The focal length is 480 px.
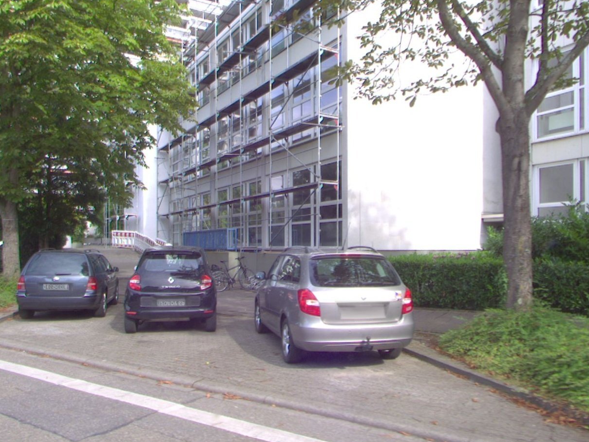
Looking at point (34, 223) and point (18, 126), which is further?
point (34, 223)

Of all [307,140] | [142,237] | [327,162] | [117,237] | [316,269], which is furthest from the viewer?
[117,237]

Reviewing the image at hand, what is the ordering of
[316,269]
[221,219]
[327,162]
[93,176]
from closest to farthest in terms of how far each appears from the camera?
[316,269], [327,162], [93,176], [221,219]

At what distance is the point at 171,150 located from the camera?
3081 centimetres

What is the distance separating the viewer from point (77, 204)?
2021 cm

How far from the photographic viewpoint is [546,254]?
1064 cm

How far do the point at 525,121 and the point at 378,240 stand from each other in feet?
30.5

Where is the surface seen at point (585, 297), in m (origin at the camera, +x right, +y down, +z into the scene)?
(5.98, 1.52, 9.85)

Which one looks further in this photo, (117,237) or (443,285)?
(117,237)

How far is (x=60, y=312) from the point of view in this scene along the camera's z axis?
1103cm

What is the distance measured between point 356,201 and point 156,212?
18.5 meters

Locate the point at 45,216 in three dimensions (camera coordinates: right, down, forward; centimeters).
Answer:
(-1024, -17, 1955)

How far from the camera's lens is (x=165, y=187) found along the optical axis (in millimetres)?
30619

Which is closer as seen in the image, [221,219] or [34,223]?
[34,223]

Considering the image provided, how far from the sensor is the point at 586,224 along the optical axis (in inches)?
419

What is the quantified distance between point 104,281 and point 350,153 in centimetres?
833

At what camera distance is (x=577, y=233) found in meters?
10.3

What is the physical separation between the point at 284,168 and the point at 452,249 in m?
6.88

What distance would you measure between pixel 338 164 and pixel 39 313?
364 inches

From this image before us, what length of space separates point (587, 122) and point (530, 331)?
12.7 m

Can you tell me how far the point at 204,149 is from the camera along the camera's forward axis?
86.1 ft

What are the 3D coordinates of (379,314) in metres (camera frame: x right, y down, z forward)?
(1.02, 1.08, 5.74)

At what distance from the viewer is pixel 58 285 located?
9.59 meters
